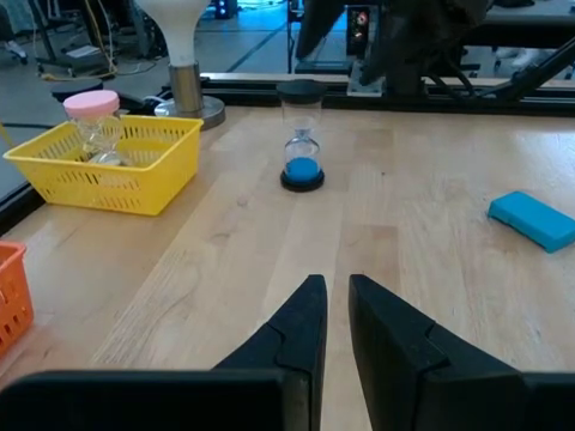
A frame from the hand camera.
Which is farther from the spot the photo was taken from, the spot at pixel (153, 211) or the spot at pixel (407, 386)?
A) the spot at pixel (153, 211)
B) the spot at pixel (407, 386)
A
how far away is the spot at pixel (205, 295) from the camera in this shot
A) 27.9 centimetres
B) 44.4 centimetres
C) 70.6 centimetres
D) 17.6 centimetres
A
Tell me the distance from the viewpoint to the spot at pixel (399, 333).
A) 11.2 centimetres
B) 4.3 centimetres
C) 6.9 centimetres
C
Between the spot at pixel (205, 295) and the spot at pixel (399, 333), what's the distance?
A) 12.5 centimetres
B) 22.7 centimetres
B
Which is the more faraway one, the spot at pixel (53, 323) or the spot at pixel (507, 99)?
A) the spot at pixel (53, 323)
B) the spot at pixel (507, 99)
B
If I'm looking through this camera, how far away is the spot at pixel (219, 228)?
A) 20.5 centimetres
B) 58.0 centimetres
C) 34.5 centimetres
C
